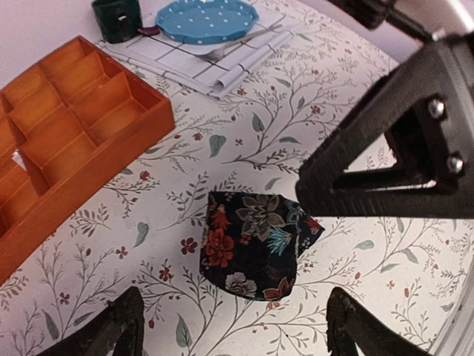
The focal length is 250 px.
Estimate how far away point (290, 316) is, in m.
0.206
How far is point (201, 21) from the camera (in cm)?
41.9
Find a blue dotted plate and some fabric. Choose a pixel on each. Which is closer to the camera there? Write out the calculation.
Blue dotted plate: at (188, 21), depth ≈ 41.8 cm
Fabric: at (255, 235), depth ≈ 15.7 cm
Depths: 15.7 < 41.8
Answer: fabric
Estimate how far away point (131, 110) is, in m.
0.311
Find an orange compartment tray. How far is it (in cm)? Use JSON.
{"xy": [79, 116], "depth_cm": 25.0}
